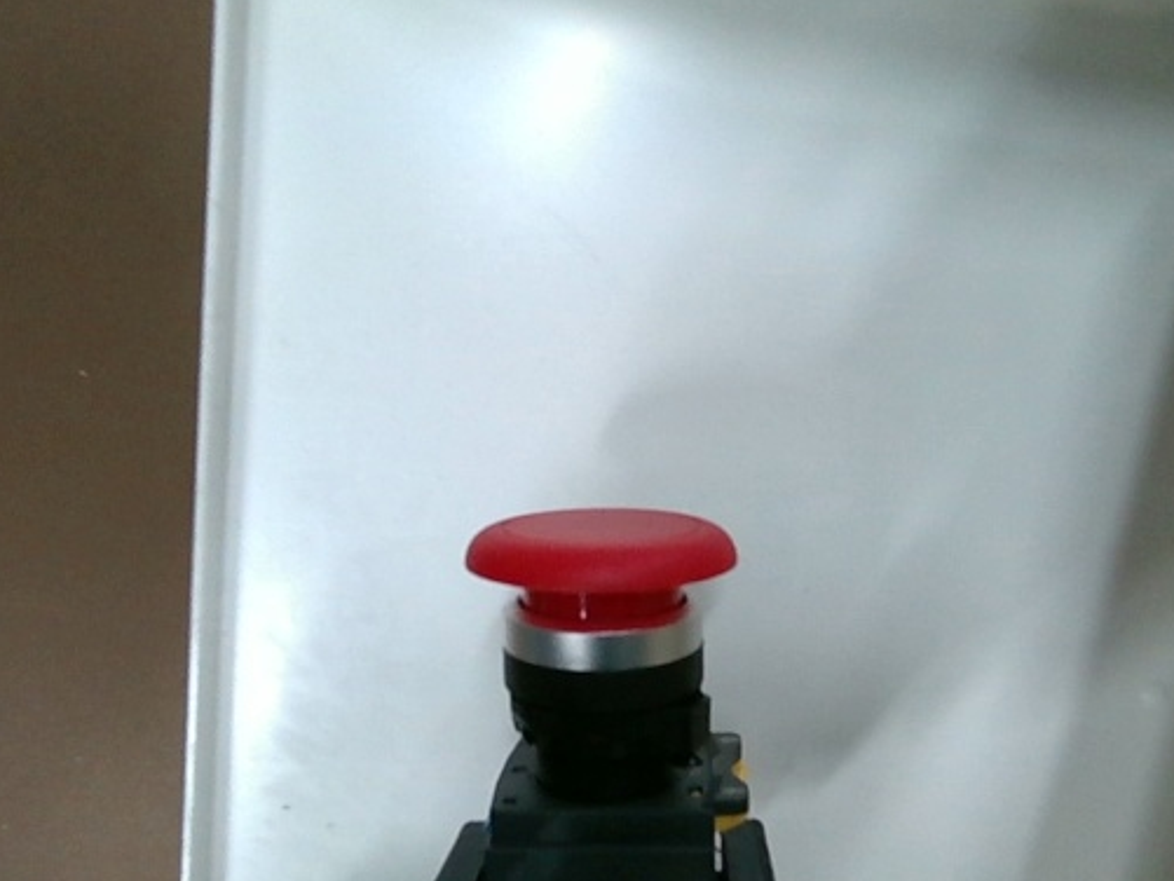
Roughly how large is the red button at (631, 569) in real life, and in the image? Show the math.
Physical size ≈ 4.0 cm
Edge pixels: (469, 569), (729, 569)
Apparent size = 729 - 469 = 260 px
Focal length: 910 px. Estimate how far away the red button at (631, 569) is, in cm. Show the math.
Distance = focal length × physical size / apparent size = 910 × 4.0 / 260 = 14.0 cm
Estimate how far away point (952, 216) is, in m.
0.212
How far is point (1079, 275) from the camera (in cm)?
21.5
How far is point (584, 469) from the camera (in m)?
0.225
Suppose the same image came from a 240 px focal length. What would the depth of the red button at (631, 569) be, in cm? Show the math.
Distance = focal length × physical size / apparent size = 240 × 4.0 / 260 = 3.7 cm
